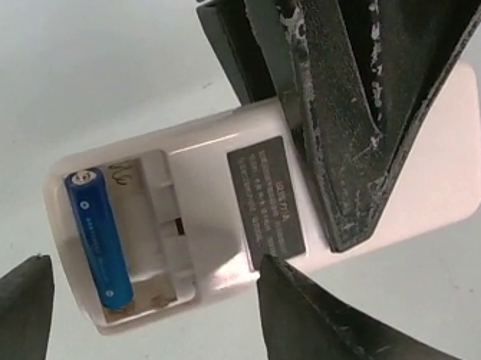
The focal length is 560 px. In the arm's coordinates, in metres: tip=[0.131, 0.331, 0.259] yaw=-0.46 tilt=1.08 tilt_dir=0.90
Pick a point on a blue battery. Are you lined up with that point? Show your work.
Blue battery: at (92, 211)
Going straight down, the gripper lands at: (130, 268)
Gap right in the picture ≈ -0.013 m
Gap up in the picture ≈ 0.016 m
Picture right, in the arm's axes = (cos(yaw), sin(yaw)) = (cos(-0.46), sin(-0.46)) = (0.896, -0.444)
Picture up, in the arm's axes = (-sin(yaw), cos(yaw)) = (0.444, 0.896)
Move = gap right × picture right + gap up × picture up = -0.013 × (0.896, -0.444) + 0.016 × (0.444, 0.896) = (-0.005, 0.020) m
Target = tip + move = (0.131, 0.331) + (-0.005, 0.020) = (0.126, 0.351) m
Distance to move = √((-0.005)² + 0.020²) = 0.021 m
Lined up (within 0.02 m)? 0.021 ≥ 0.02, so no
